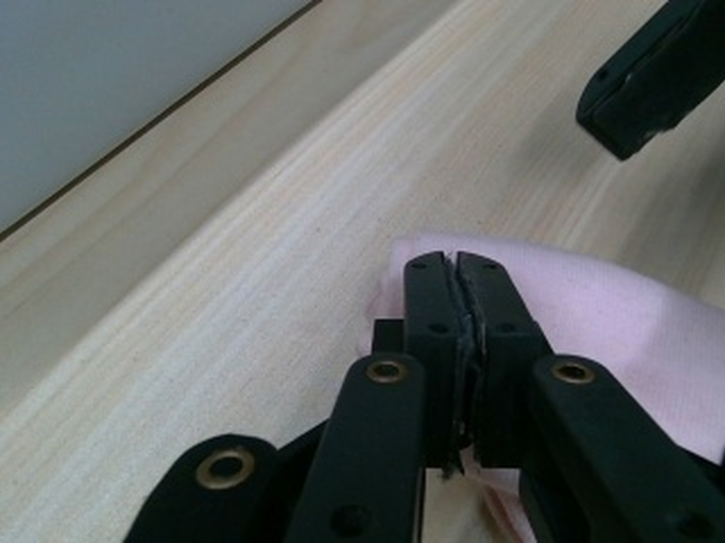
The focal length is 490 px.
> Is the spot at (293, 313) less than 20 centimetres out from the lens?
yep
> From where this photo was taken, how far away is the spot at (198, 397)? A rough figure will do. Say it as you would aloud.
twelve centimetres
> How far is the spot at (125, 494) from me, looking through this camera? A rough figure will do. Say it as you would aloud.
eleven centimetres
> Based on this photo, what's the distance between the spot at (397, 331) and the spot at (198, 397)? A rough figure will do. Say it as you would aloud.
six centimetres
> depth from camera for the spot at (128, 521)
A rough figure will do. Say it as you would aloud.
eleven centimetres
